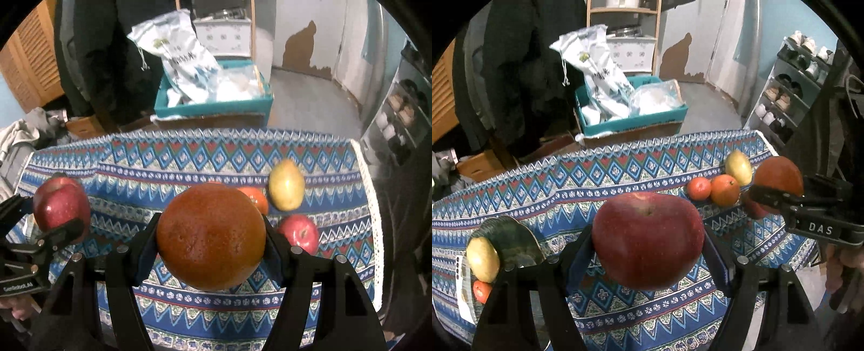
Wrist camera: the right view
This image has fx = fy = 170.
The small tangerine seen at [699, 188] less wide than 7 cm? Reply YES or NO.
YES
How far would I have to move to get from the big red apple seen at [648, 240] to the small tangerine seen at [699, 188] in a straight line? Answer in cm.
22.5
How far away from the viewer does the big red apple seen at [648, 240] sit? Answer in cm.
7.9
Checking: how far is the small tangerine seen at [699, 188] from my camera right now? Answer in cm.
28.3
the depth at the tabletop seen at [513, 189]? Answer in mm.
261
